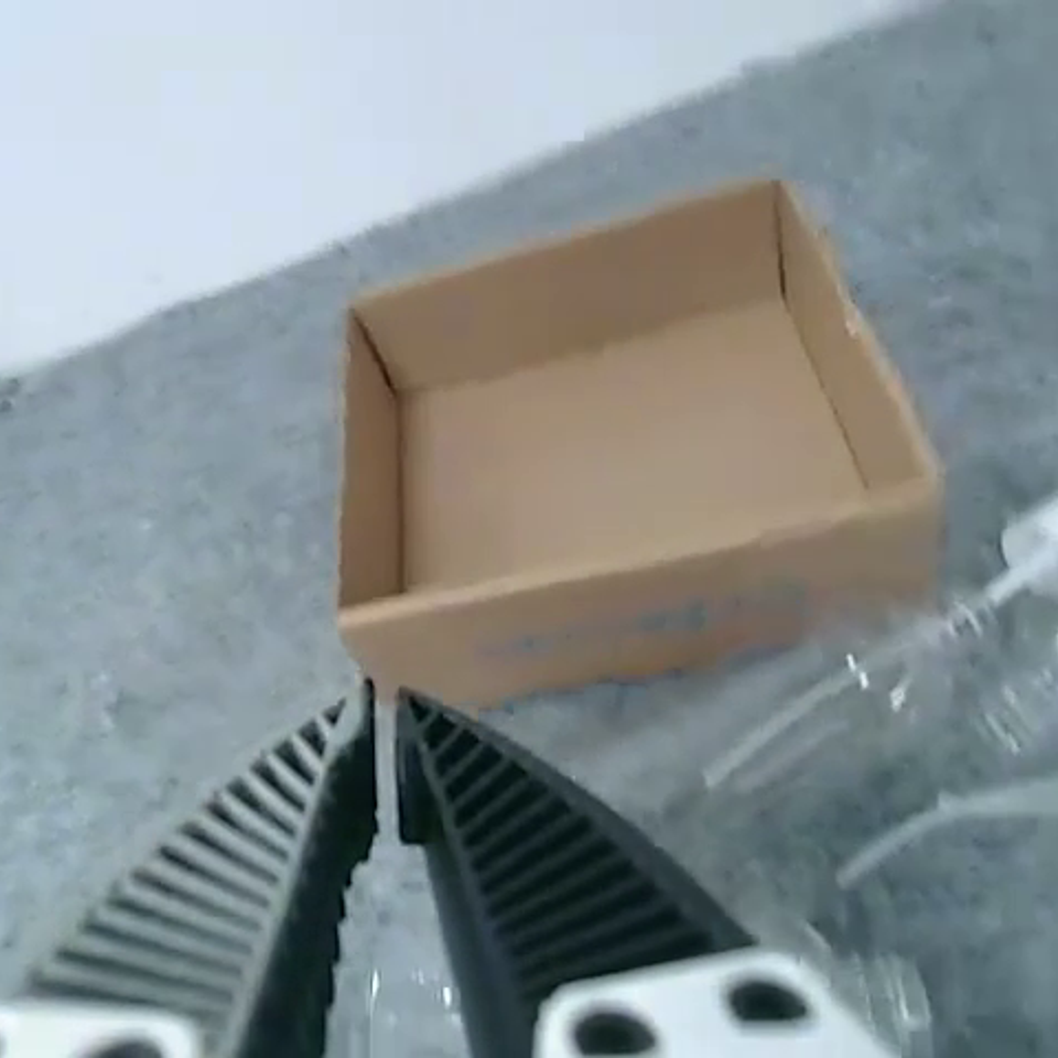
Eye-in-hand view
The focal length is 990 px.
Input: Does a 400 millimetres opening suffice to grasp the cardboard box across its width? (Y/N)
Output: Y
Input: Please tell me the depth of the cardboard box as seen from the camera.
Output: approximately 380 millimetres
